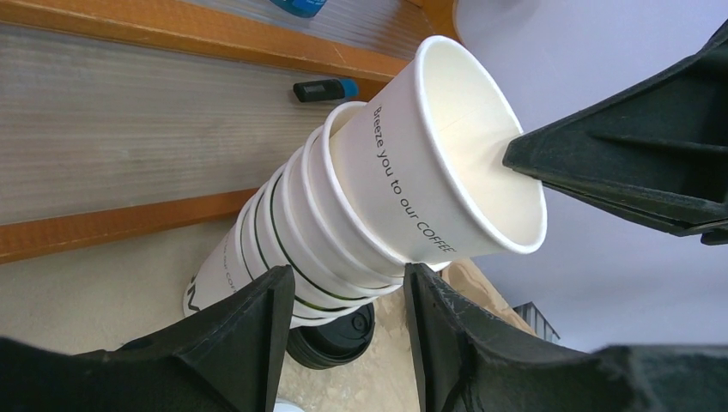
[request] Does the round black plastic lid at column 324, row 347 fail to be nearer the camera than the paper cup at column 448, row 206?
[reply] Yes.
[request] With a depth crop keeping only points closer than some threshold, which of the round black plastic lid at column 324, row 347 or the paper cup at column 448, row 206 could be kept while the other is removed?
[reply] The paper cup.
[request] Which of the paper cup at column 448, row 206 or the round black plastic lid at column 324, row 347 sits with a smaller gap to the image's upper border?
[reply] The paper cup.
